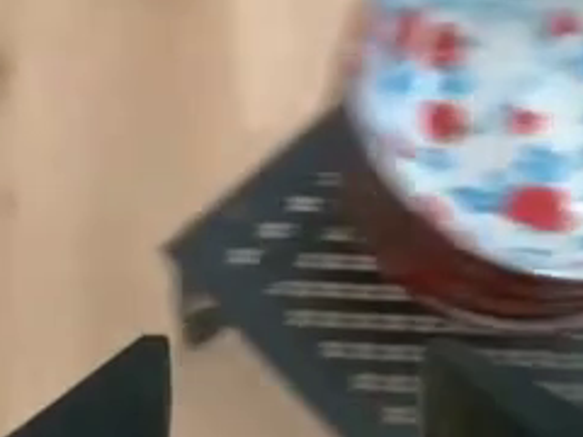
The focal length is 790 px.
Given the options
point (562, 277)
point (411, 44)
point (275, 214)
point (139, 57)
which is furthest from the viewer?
point (139, 57)

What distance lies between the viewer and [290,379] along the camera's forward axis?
288 millimetres

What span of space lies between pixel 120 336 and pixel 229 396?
7.1 centimetres

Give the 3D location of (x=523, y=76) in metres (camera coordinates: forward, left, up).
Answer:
(0.274, -0.076, 0.047)

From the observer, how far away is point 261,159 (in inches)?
19.46

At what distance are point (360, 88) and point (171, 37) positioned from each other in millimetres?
306

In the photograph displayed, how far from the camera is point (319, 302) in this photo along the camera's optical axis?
30.1cm

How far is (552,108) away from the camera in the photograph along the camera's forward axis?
272mm

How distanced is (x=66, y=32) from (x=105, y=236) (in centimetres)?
14.7

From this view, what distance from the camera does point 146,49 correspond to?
1.693 feet

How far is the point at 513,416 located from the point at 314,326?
0.22 m

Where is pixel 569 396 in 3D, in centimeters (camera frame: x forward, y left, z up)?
(29.5, -10.0, -6.5)

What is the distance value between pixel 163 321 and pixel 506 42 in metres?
0.26

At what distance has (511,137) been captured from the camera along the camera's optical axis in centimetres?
26.5

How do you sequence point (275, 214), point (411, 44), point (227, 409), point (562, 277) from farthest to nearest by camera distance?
1. point (227, 409)
2. point (275, 214)
3. point (411, 44)
4. point (562, 277)

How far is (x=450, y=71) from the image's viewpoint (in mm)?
263

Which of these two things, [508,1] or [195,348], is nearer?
[508,1]

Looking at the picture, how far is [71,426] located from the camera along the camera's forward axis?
0.247 feet

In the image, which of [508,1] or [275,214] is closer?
[508,1]

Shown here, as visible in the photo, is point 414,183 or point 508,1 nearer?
point 414,183

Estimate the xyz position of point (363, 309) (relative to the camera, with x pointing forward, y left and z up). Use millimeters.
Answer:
(301, -26, -35)

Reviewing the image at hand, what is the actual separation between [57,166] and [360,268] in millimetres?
246

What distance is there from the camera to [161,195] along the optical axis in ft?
1.57
